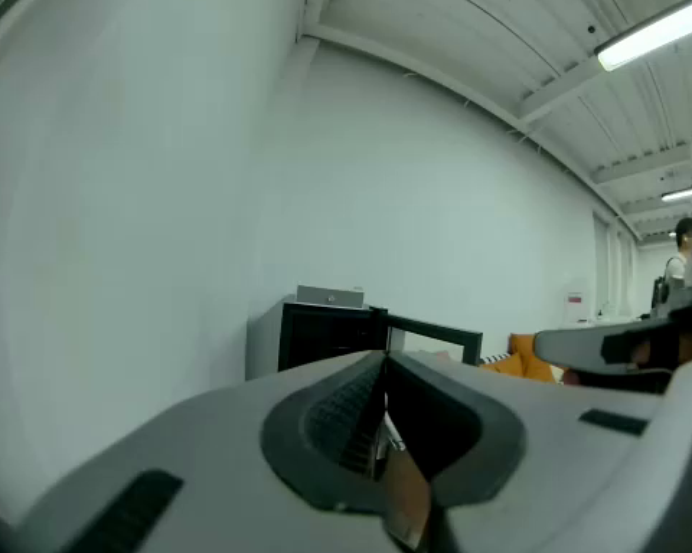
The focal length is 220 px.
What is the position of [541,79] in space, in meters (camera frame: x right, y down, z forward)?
(1.570, -1.579, 0.889)

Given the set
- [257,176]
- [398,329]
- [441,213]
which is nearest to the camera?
[398,329]

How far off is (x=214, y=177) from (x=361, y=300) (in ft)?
2.317

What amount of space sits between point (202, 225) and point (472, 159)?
174.8cm

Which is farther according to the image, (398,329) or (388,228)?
(388,228)

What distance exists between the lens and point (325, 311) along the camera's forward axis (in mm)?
807

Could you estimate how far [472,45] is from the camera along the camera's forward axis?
33.56 inches

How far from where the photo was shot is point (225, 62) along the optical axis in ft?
1.502

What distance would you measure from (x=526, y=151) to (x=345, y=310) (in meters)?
2.320

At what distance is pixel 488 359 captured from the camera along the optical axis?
1.360 metres

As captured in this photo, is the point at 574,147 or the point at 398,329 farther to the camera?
the point at 574,147

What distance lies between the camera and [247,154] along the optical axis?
0.951m

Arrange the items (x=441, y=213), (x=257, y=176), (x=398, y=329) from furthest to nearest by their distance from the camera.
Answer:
(x=441, y=213), (x=257, y=176), (x=398, y=329)

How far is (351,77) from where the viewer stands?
1.099 m

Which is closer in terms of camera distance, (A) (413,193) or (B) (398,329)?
(B) (398,329)

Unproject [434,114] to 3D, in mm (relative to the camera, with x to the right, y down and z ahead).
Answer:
(632, -1195, 1242)

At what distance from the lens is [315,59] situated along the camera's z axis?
1.035 m

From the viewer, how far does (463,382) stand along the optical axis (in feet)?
0.237

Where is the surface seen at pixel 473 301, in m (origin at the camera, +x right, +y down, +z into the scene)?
(0.871, 0.199, 1.357)

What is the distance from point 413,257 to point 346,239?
0.413 metres

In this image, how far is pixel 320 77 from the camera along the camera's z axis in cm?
105.5

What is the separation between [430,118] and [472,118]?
47.7 cm
